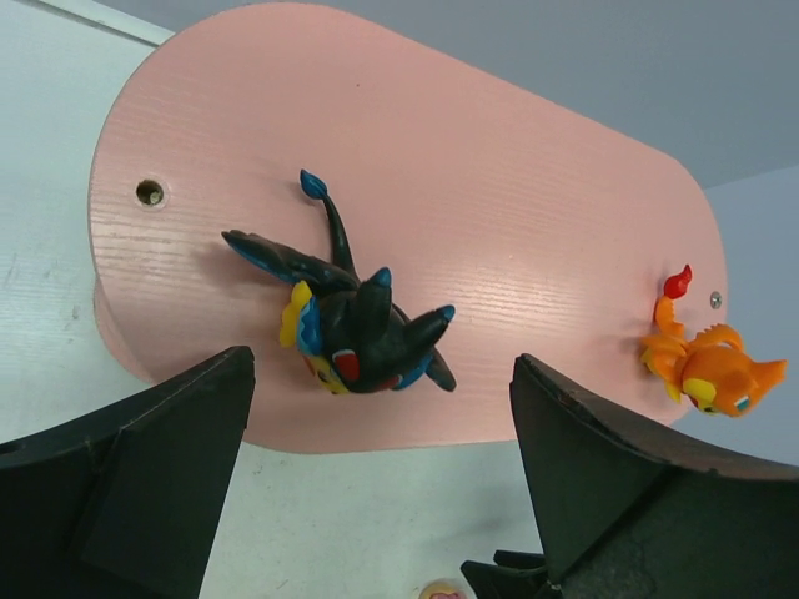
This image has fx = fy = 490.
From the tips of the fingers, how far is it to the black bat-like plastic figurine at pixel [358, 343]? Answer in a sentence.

The black bat-like plastic figurine at pixel [358, 343] sits 0.016 m from the gripper's fingertips.

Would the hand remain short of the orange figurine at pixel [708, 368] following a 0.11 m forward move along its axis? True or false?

false

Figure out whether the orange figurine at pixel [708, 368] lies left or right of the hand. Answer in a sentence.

To bring the tool in line with the orange figurine at pixel [708, 368], nudge it right.

